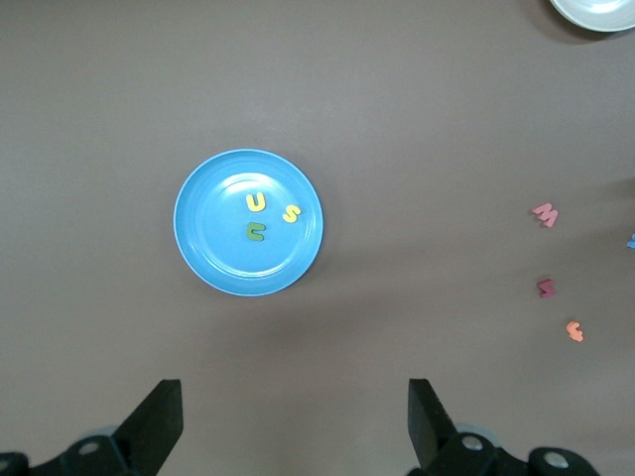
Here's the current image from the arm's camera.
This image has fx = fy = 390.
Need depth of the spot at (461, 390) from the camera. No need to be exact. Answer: 591 mm
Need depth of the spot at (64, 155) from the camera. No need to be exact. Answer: 509 mm
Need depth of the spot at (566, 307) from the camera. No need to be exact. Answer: 578 mm
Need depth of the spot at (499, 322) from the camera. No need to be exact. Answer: 577 mm
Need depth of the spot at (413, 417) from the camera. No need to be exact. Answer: 142 mm
